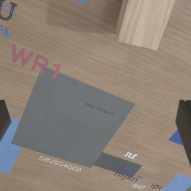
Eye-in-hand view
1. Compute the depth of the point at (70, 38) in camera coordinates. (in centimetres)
19.0 cm
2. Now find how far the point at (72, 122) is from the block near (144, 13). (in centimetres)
15.0 cm
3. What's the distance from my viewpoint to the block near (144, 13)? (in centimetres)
14.1 cm
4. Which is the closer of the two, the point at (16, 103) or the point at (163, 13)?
The point at (163, 13)
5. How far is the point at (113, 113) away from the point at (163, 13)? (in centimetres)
12.7 cm
